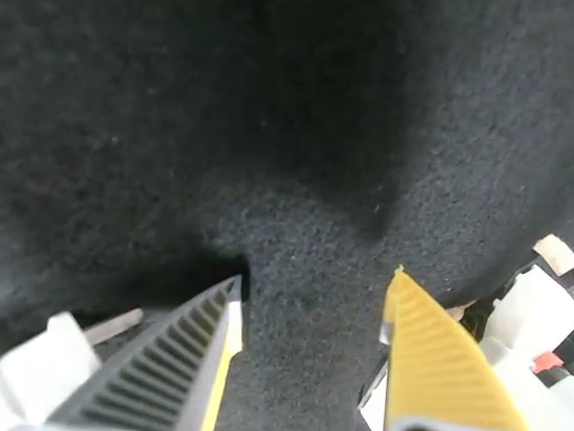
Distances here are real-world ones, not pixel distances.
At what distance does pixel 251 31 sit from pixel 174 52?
0.013 meters

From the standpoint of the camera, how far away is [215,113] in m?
0.083

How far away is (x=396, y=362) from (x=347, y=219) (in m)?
0.038

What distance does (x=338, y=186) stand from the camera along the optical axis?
0.111m

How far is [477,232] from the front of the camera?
0.517 feet

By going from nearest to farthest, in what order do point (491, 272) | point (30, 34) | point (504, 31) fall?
point (30, 34)
point (504, 31)
point (491, 272)

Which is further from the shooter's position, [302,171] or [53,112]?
[302,171]

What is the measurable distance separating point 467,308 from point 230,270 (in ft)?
0.450

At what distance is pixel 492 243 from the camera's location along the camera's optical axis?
0.549ft

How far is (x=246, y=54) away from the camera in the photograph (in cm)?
7.9

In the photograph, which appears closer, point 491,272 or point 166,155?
point 166,155

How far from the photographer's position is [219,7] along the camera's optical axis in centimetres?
7.2

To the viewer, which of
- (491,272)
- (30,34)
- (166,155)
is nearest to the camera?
(30,34)

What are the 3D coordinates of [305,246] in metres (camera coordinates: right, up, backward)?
(0.005, -0.008, -0.120)

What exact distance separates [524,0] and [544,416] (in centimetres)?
13.8

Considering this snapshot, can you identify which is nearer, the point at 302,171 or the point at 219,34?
the point at 219,34

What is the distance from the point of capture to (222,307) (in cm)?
10.8

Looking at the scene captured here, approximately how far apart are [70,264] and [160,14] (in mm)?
49

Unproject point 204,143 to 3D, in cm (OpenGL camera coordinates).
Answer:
(-1.5, 1.3, -8.6)

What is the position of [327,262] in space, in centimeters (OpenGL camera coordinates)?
(1.1, -1.3, -12.9)

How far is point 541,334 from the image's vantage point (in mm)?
207

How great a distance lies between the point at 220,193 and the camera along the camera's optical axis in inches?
3.76

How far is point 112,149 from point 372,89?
0.171 ft
